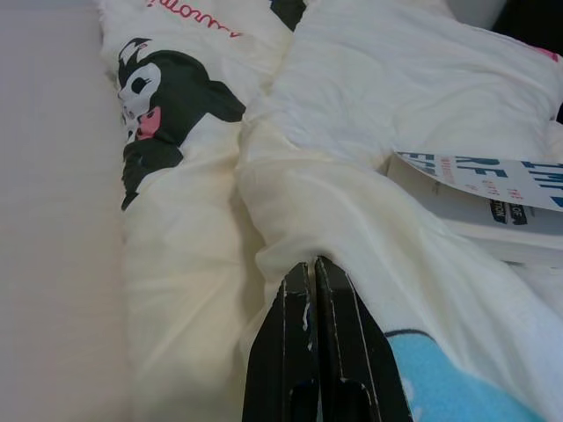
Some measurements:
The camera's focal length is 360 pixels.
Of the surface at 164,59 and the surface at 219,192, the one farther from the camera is the surface at 164,59.
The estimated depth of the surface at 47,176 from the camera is 33.6 centimetres.
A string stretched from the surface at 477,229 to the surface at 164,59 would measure 32.3 centimetres.
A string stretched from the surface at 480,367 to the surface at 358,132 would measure 27.5 centimetres.
